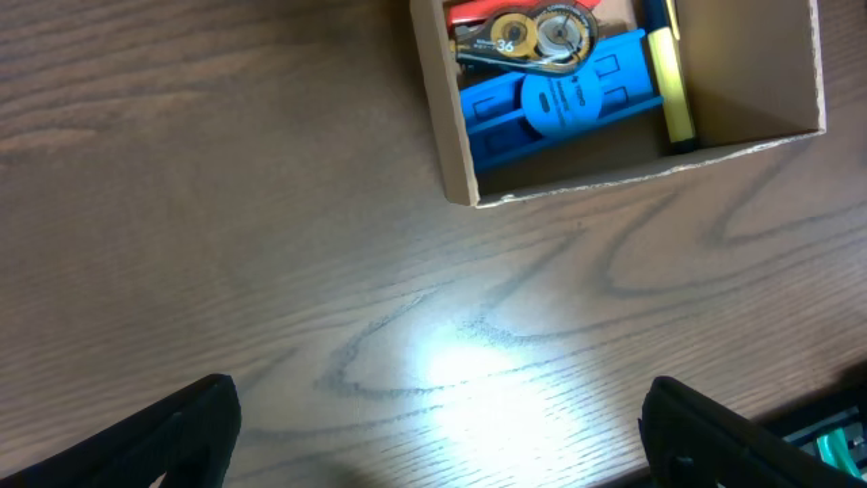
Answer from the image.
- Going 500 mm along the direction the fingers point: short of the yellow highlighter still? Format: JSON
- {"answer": false}
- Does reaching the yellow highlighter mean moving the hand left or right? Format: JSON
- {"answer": "right"}
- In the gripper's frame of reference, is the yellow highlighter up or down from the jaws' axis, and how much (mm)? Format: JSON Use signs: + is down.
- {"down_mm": -10}
